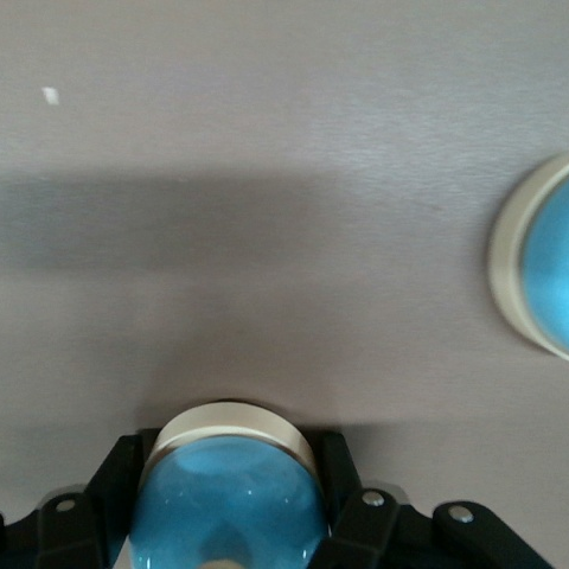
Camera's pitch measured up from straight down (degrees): 11 degrees
